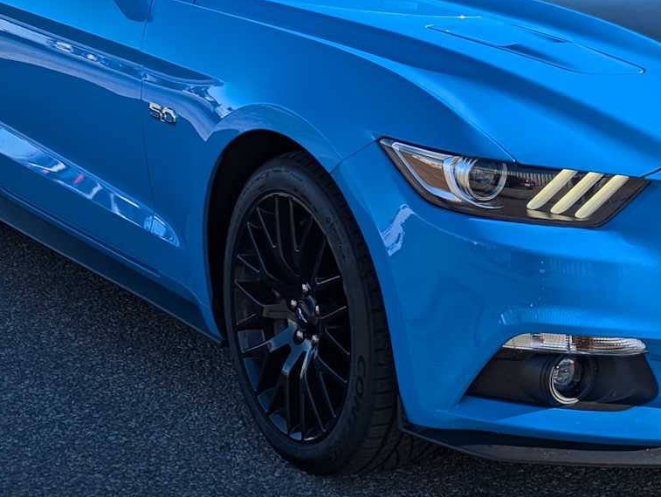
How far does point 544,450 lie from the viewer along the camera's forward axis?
342cm

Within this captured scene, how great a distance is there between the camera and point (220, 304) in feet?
14.0

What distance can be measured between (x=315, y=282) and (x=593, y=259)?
79cm

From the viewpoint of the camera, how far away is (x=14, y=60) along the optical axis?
16.8 feet

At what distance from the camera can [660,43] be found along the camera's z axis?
3.70 meters

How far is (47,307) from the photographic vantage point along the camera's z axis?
533 cm

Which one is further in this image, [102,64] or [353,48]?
[102,64]

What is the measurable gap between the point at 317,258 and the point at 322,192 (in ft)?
0.63

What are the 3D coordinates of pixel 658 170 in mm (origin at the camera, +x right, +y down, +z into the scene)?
(649, -154, 3255)

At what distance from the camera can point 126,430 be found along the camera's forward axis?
431 cm

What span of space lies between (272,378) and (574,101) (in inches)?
44.6

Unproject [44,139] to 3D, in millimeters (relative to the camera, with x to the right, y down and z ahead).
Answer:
(-842, -326, 5010)

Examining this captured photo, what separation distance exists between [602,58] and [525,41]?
19 cm

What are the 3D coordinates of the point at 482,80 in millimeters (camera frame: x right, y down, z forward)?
(320, -355, 3493)

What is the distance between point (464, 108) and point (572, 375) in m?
0.59

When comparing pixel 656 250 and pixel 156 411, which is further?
pixel 156 411

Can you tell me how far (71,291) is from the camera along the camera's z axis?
5477 mm

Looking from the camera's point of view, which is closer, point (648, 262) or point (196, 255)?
point (648, 262)

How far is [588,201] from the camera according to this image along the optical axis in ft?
10.8

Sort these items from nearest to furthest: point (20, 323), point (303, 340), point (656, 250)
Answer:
point (656, 250), point (303, 340), point (20, 323)

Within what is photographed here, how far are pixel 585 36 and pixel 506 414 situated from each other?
0.93 meters

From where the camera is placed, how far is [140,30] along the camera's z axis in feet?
14.5

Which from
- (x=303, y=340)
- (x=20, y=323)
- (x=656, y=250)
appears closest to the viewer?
(x=656, y=250)
